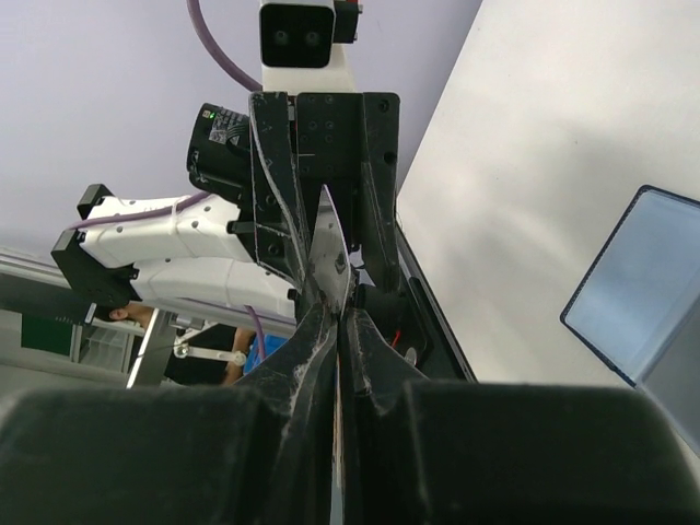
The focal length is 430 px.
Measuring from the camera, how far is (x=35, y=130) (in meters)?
0.666

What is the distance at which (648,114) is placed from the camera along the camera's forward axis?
278mm

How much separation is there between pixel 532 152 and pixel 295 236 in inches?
11.08

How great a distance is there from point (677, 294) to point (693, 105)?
116 mm

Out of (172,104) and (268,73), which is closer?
(268,73)

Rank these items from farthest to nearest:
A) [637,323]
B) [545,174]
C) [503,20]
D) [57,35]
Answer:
[57,35] > [503,20] > [545,174] > [637,323]

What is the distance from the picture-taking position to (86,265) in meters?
0.451

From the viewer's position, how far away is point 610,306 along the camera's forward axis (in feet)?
0.851

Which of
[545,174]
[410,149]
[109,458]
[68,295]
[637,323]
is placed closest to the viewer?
[109,458]

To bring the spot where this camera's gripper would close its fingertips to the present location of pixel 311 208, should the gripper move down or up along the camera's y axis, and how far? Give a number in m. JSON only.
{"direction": "up", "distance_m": 0.050}

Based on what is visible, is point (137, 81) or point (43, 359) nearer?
point (137, 81)

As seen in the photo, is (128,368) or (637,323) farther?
(128,368)

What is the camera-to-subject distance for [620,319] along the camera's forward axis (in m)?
0.250

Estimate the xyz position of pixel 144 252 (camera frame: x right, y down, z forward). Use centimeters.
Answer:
(-21.5, -0.8, 45.5)

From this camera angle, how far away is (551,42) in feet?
1.337

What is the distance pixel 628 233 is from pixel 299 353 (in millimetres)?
253

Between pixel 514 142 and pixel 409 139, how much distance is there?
1.182 ft

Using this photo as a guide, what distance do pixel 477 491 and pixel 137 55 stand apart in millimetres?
751

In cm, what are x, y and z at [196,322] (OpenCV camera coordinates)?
(-35.8, 14.9, 101.6)

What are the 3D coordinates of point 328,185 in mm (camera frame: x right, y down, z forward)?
(-11, -45, 263)

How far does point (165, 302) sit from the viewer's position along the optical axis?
2.557 feet

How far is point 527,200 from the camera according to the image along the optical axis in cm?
37.7

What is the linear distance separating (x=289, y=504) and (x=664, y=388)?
23.1cm

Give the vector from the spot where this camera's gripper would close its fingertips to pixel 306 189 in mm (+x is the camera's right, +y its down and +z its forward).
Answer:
(-22, -61, 112)

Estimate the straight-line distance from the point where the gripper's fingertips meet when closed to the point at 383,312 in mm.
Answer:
399

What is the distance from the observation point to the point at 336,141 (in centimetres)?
25.8

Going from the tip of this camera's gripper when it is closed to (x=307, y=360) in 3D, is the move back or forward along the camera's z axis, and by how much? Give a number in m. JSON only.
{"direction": "back", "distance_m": 0.058}
